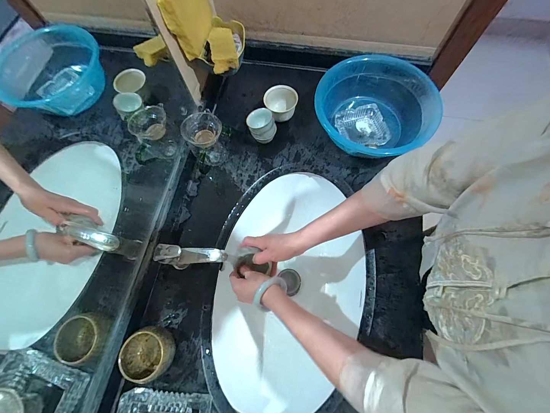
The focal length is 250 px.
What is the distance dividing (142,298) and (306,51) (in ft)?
2.289

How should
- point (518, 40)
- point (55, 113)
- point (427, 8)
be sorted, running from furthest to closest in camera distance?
point (518, 40)
point (55, 113)
point (427, 8)

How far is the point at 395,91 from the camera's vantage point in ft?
1.955

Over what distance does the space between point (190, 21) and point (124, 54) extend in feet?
1.301

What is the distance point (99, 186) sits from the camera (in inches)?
28.28

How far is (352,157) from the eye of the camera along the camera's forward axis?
588 millimetres

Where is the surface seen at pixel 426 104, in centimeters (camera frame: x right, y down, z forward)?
(34.7, -23.4, 56.5)

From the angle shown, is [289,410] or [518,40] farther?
[518,40]

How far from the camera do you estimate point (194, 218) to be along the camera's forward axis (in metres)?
0.552

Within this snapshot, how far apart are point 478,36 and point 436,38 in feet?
0.282

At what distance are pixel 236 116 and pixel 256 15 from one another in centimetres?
23.4

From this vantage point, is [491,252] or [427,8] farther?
[427,8]

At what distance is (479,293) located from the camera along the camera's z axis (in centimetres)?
25.6

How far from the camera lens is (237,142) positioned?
1.998 ft

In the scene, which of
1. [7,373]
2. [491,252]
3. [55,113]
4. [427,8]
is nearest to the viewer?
[491,252]

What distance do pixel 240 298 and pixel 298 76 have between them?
588 millimetres

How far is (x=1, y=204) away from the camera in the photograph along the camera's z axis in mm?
603

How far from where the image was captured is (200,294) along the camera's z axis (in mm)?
510

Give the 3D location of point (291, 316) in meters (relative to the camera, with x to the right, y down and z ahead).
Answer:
(0.026, 0.173, 0.388)

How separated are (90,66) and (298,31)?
0.569 metres

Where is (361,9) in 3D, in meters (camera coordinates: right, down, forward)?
(0.198, -0.448, 0.561)

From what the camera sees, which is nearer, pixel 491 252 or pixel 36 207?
pixel 491 252

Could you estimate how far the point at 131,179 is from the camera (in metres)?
0.599
